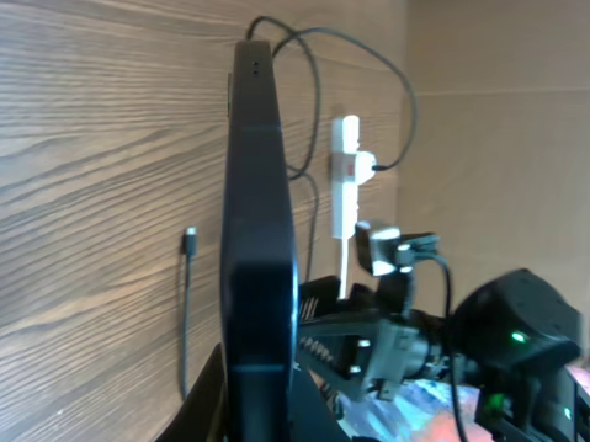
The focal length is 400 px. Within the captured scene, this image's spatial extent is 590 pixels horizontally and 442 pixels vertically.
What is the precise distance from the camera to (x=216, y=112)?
0.406 metres

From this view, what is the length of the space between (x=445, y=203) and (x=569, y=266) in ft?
0.927

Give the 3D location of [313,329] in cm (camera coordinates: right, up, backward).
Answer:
(1.3, -7.9, -29.2)

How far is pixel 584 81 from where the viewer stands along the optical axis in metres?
0.820

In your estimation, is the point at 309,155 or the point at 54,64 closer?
the point at 54,64

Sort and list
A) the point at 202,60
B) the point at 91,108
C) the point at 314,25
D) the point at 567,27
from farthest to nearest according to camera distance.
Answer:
the point at 567,27 > the point at 314,25 > the point at 202,60 > the point at 91,108

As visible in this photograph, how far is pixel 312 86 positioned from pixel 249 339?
56.0 centimetres

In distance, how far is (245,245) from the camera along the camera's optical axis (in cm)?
6.1

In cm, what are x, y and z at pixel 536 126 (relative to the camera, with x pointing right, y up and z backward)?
(50.1, 19.8, -87.4)

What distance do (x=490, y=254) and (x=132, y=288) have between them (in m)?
0.874

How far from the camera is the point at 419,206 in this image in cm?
103.0

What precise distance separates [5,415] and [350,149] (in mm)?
554

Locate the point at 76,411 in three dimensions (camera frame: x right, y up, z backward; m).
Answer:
(-0.174, -0.152, -0.303)

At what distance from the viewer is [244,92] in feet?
0.316

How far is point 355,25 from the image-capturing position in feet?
2.259

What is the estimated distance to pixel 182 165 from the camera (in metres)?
0.373

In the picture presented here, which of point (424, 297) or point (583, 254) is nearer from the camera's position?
point (583, 254)

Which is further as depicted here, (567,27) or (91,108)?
(567,27)

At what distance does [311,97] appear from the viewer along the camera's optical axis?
58.3 centimetres

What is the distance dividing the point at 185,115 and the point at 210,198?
3.53 inches

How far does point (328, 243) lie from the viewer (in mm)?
694

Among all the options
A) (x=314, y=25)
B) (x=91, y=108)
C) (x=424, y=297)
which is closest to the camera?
(x=91, y=108)

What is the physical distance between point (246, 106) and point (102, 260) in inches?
10.46
